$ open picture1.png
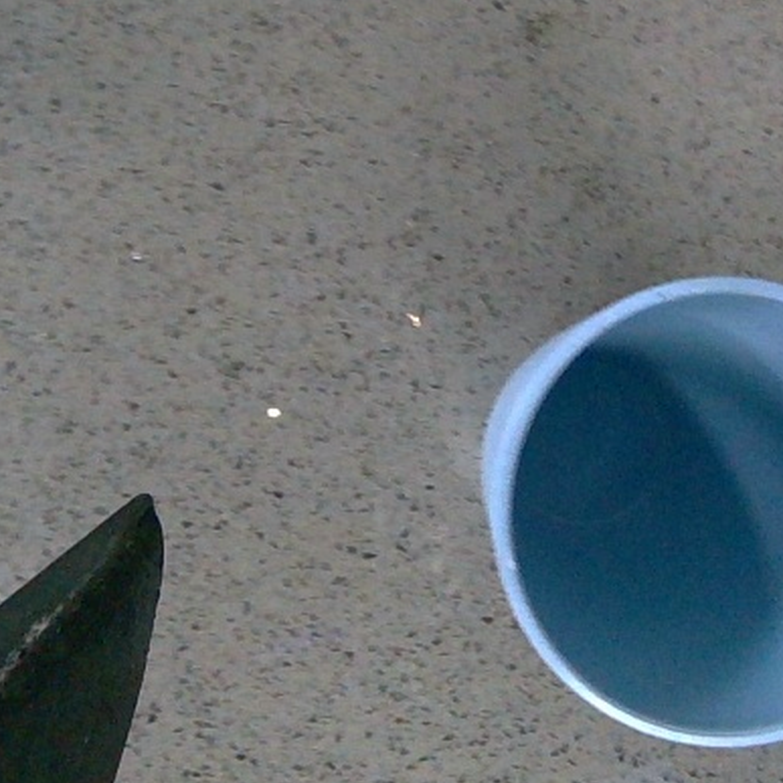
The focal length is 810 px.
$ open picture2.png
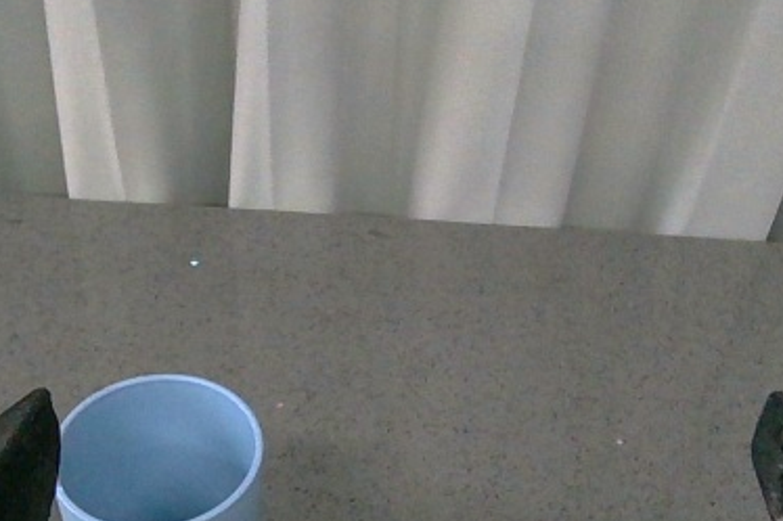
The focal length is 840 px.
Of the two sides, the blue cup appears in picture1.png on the right.
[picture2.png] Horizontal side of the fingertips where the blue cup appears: left
